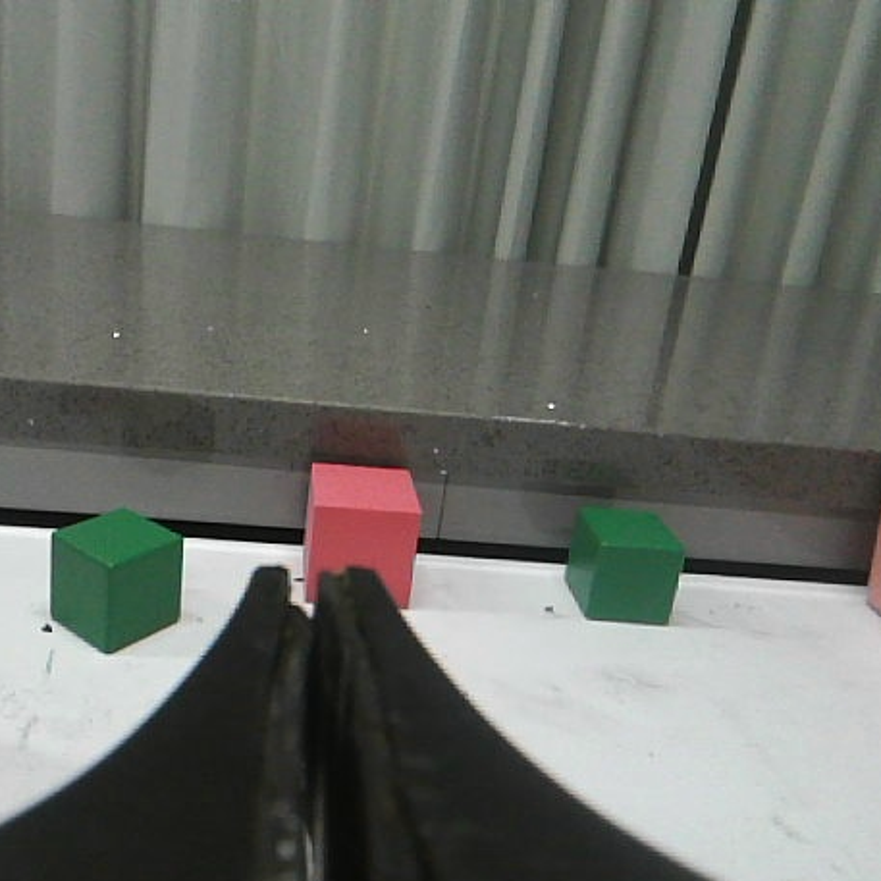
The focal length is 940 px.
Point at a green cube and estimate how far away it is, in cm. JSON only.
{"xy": [116, 563], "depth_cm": 44.9}
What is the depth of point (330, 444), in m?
0.57
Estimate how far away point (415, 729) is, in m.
0.08
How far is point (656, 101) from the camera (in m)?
1.02
